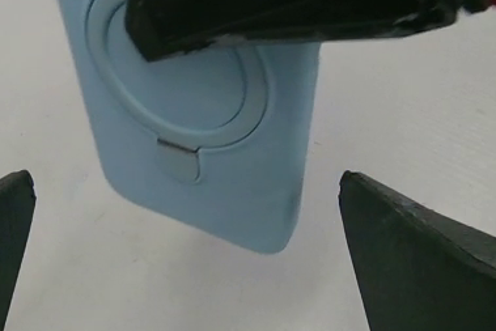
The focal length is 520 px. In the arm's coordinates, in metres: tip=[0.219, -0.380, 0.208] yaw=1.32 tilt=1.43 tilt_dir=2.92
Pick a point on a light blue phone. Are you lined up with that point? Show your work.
Light blue phone: pixel (202, 132)
Going straight down, the gripper lands at: (197, 201)
Gap right in the picture ≈ 0.008 m
Gap up in the picture ≈ 0.008 m
Picture right, in the arm's axes = (cos(yaw), sin(yaw)) = (cos(1.32), sin(1.32)) = (0.248, 0.969)
Picture up, in the arm's axes = (-sin(yaw), cos(yaw)) = (-0.969, 0.248)
Move = gap right × picture right + gap up × picture up = 0.008 × (0.248, 0.969) + 0.008 × (-0.969, 0.248) = (-0.006, 0.010) m
Goal = tip + move = (0.219, -0.380) + (-0.006, 0.010) = (0.213, -0.370) m
Length of the move = √((-0.006)² + 0.010²) = 0.012 m
Lined up (within 0.02 m)? 0.012 < 0.02, so yes
